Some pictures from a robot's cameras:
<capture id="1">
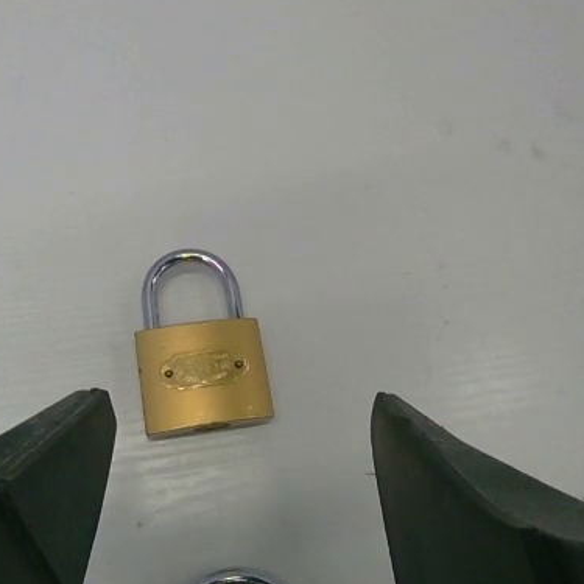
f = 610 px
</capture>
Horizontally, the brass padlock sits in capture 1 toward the left.
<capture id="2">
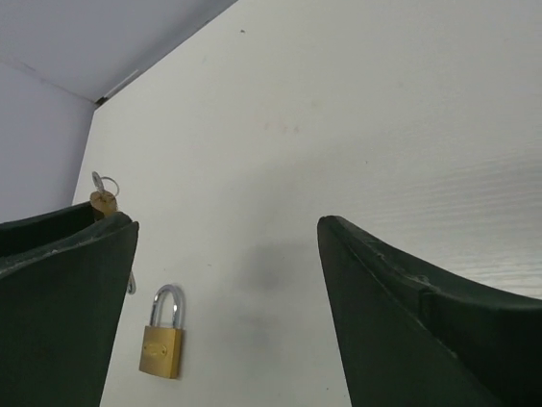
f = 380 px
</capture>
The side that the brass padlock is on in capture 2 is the left.
